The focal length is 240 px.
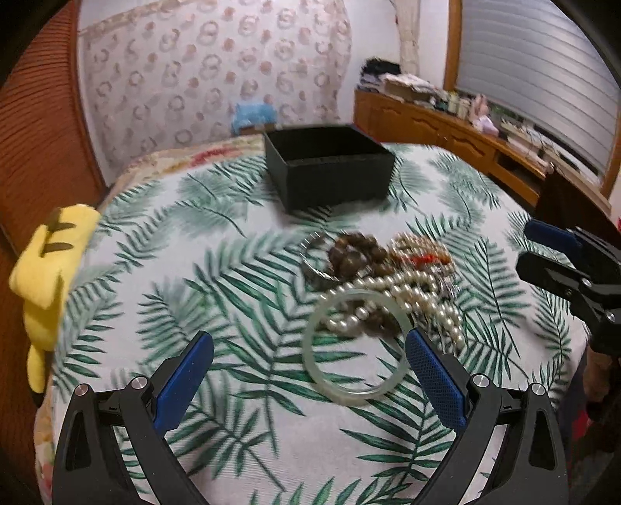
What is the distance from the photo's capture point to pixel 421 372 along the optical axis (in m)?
0.089

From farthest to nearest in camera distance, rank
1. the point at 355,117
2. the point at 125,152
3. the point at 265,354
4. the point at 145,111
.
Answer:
the point at 355,117, the point at 125,152, the point at 145,111, the point at 265,354

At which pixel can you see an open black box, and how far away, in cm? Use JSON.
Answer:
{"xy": [330, 171], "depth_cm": 22.1}

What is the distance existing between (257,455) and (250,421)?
2.2cm

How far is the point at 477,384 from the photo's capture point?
0.059 metres

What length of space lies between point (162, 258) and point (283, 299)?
12.9cm

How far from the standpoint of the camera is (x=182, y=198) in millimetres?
270

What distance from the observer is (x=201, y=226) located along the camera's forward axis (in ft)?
0.758

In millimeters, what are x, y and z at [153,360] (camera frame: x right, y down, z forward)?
(-113, 69, 134)

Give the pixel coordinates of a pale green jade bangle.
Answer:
(337, 383)

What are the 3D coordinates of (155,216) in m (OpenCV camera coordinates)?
(-0.190, -0.058, 0.244)

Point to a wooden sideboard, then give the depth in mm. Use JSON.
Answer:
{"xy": [446, 132], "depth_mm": 1154}

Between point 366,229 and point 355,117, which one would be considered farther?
point 355,117

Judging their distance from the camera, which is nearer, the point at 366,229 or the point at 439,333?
the point at 439,333

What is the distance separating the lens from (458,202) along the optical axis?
0.283 meters

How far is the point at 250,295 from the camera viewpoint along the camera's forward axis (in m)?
0.177

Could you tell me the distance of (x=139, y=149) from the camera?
1.496 m

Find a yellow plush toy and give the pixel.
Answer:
(51, 272)

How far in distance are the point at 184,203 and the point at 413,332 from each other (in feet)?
0.924

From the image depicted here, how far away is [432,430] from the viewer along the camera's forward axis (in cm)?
10.8

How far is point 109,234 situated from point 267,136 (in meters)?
0.238
